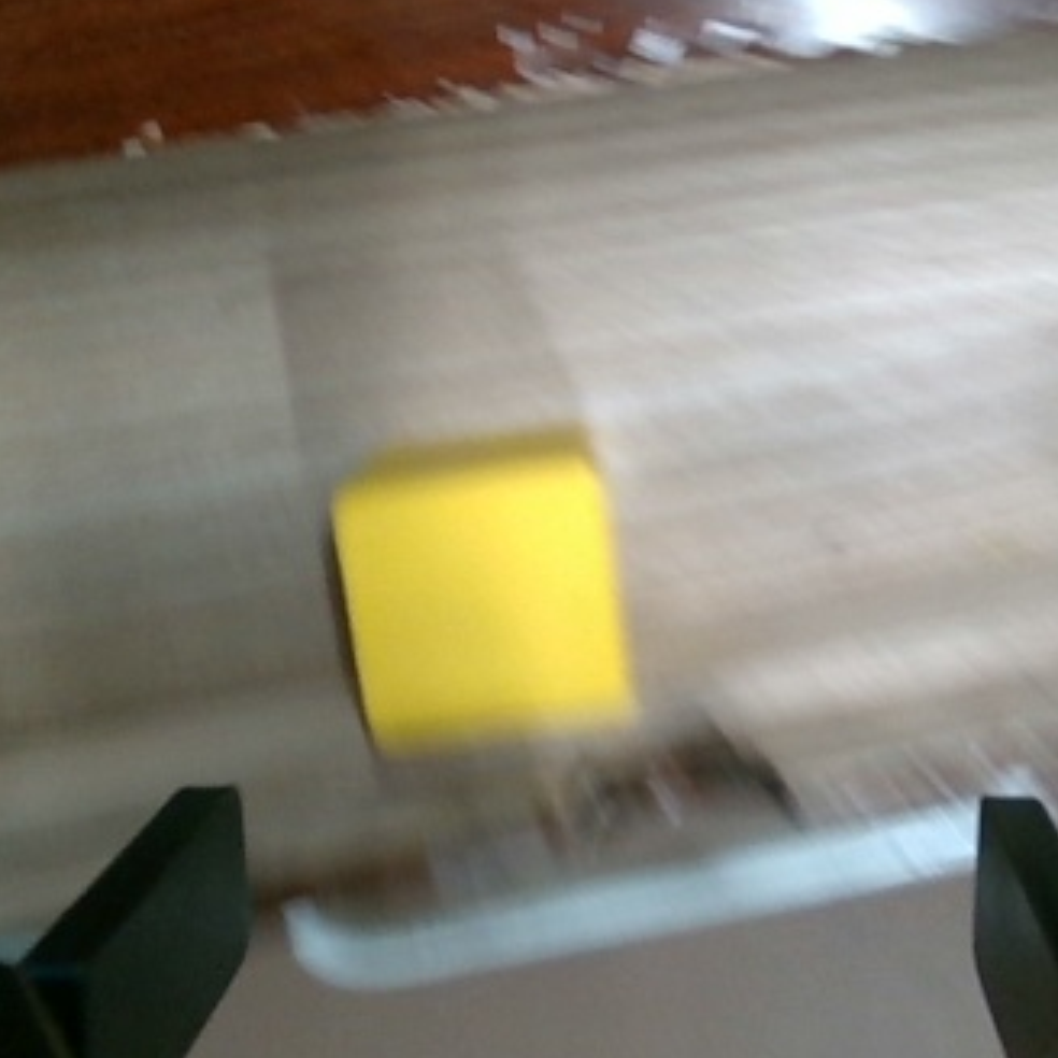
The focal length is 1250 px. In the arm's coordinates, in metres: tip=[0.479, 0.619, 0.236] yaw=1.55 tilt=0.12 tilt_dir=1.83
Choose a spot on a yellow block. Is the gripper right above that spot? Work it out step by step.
Yellow block: at (479, 562)
Where the gripper would land: (599, 641)
Offset right in the picture ≈ -0.023 m
Offset up in the picture ≈ 0.017 m
Picture right, in the arm's axes = (cos(yaw), sin(yaw)) = (cos(1.55), sin(1.55)) = (0.021, 1.000)
Picture up, in the arm's axes = (-sin(yaw), cos(yaw)) = (-1.000, 0.021)
Move = offset right × picture right + offset up × picture up = -0.023 × (0.021, 1.000) + 0.017 × (-1.000, 0.021) = (-0.017, -0.023) m
Target = tip + move = (0.479, 0.619) + (-0.017, -0.023) = (0.462, 0.596) m
Distance to move = √((-0.017)² + (-0.023)²) = 0.029 m
Lined up (within 0.02 m)? 0.029 ≥ 0.02, so no
